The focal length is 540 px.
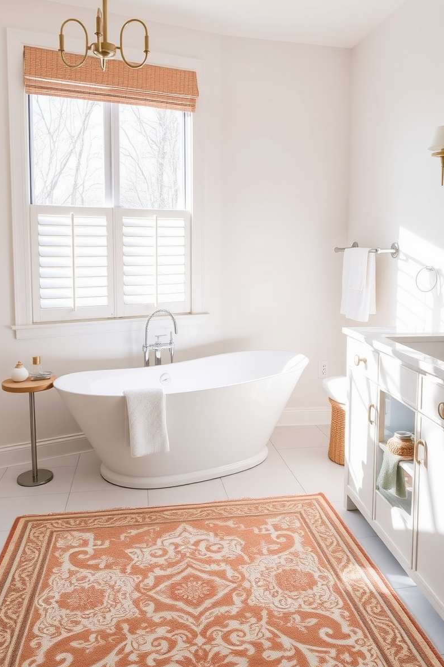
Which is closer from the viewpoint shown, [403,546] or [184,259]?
[403,546]

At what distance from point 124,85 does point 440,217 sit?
6.66 ft

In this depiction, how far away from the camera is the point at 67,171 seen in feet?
10.9

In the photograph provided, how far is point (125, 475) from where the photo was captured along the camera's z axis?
9.94 ft

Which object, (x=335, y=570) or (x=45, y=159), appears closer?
(x=335, y=570)

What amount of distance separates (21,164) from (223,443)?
1.98 meters

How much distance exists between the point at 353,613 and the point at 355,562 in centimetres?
34

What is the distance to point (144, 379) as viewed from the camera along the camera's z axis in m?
3.40

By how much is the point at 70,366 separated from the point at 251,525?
5.07 ft

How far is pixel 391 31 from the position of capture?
10.8 ft

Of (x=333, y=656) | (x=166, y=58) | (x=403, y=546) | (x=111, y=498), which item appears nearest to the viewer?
(x=333, y=656)

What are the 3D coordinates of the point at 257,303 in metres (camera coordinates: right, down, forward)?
(0.26, -0.22, 3.93)

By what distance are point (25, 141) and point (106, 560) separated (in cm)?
234

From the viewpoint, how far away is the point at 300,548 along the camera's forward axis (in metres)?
2.39

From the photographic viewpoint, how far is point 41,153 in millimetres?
3264

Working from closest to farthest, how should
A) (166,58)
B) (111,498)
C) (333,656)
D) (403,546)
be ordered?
1. (333,656)
2. (403,546)
3. (111,498)
4. (166,58)

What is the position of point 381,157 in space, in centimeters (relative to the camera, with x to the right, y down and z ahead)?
(102, -112, 347)

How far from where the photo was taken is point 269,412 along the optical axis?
10.5 ft

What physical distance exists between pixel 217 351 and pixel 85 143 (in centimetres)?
163

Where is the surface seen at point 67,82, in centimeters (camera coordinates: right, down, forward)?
(-91, -148, 317)

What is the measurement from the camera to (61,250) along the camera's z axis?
3285mm

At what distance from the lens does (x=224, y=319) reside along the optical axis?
12.7ft

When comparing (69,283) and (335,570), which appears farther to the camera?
(69,283)
